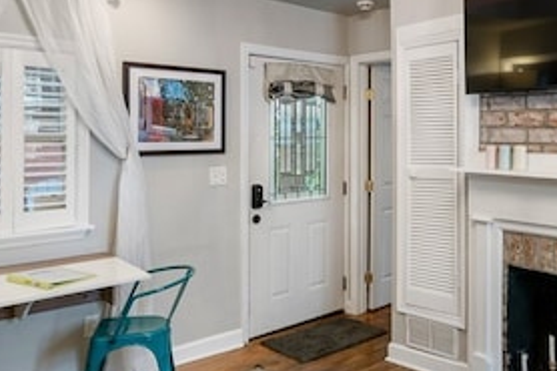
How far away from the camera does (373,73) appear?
464 cm

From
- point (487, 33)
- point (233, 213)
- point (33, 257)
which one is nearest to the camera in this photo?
point (487, 33)

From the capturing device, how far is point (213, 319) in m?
4.09

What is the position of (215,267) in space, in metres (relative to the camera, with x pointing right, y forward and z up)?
(-0.40, 4.10, -0.57)

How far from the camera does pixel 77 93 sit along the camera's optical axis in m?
3.48

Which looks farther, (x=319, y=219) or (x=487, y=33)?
(x=319, y=219)

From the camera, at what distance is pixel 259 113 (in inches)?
169

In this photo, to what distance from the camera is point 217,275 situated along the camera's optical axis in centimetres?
411

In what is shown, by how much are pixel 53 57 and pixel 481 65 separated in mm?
2304

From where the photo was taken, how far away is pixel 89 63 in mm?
3485

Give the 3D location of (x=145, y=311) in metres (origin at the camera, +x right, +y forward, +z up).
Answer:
(-0.77, 3.70, -0.77)

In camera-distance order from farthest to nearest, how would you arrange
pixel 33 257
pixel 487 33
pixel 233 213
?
pixel 233 213 → pixel 33 257 → pixel 487 33

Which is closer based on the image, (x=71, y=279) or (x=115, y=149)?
(x=71, y=279)

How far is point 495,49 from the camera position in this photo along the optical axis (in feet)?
9.51

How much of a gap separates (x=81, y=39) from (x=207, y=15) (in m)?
0.86

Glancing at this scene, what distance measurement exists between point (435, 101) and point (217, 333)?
216cm

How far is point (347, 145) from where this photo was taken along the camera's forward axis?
4684 mm

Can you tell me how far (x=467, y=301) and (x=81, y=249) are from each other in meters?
2.27

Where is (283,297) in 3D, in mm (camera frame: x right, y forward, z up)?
(63, 4470, -861)

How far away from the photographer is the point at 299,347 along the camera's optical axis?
13.3 feet

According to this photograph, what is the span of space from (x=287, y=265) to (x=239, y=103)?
1.27 meters

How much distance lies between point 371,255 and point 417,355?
51.4 inches

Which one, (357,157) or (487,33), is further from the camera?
(357,157)
